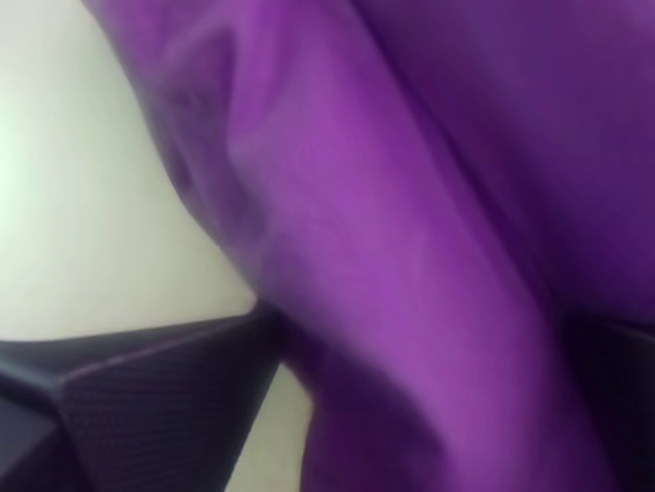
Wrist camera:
The z-distance from the camera to the surface at (182, 308) is 14.9 cm.
In this image, the depth of the surface at (187, 314) is roughly 14.8 cm.
The surface at (501, 378) has a depth from the camera of 9.0 cm.
The distance from the camera to the surface at (470, 117) is 9.6 cm.
The z-distance from the camera to the surface at (388, 306) is 8.8 cm.
The direct distance between the surface at (388, 306) and the surface at (298, 98) works out to 5.0 cm.
The distance separating the surface at (182, 308) and the surface at (470, 117) is roughly 11.1 cm.
The depth of the surface at (298, 98) is 9.8 cm.
